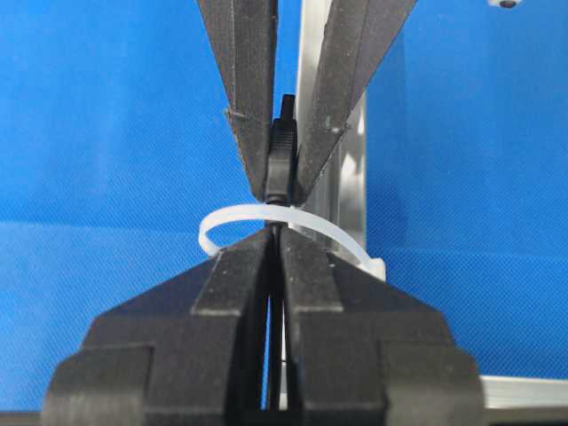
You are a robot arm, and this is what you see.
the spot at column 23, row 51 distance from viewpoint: 293 millimeters
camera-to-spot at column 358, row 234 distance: 218 millimeters
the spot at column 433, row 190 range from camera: 259 millimeters
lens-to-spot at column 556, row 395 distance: 194 millimeters
